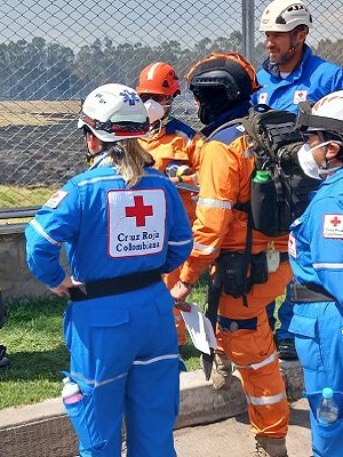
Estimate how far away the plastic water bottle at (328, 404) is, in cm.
289.8
